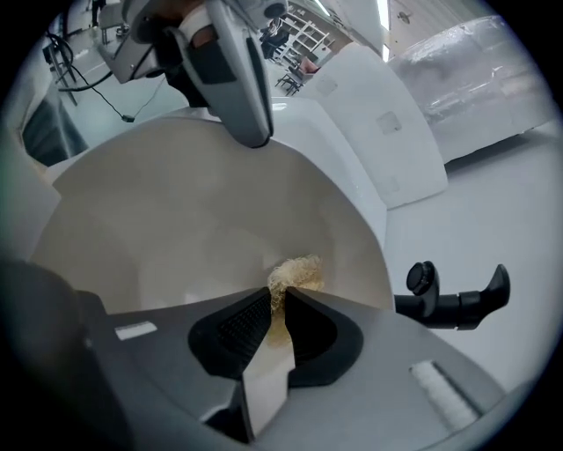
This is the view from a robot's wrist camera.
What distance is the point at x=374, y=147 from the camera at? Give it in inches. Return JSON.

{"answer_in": 12.2}

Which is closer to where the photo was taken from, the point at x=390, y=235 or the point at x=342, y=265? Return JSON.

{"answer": "point at x=342, y=265"}

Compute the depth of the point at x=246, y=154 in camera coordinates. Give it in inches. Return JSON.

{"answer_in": 4.2}

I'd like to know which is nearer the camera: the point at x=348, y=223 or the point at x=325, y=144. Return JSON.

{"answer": "point at x=348, y=223"}

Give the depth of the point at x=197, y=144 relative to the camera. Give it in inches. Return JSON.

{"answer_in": 3.6}

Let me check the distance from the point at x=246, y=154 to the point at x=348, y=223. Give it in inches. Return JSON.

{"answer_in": 4.5}

